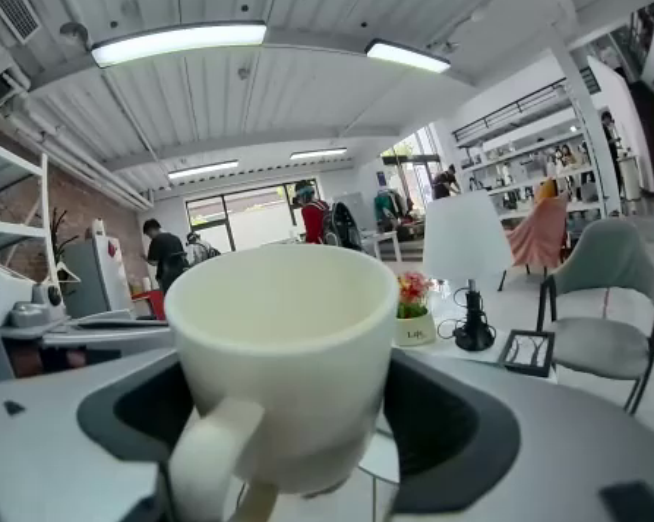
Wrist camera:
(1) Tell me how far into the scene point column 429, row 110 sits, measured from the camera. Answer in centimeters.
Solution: 356.2 cm
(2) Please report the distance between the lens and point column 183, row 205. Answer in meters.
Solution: 3.931 m
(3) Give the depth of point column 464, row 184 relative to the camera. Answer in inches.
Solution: 131.2 in
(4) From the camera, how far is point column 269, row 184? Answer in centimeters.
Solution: 455.3 cm
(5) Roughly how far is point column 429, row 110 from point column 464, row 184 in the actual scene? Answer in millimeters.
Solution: 1591 mm
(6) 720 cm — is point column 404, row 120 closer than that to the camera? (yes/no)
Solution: Yes
